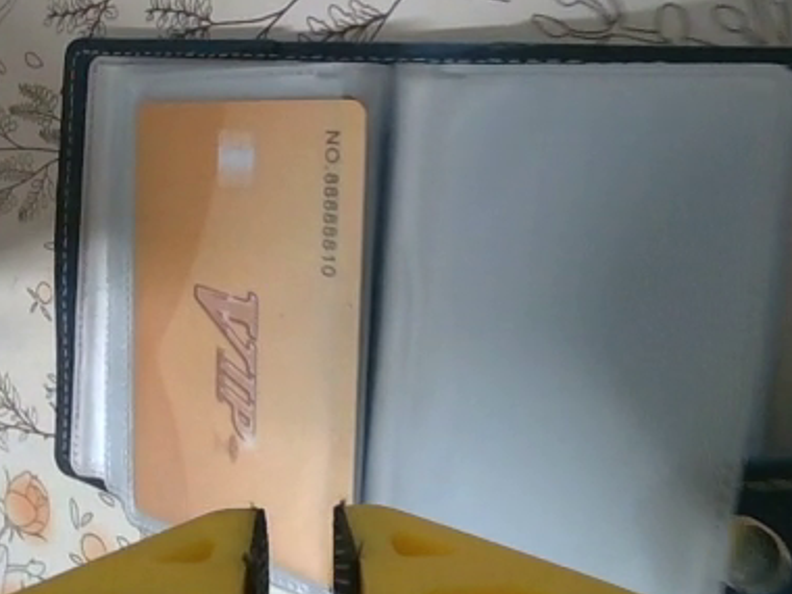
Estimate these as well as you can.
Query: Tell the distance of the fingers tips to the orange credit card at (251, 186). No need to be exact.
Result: roughly 0.07 meters
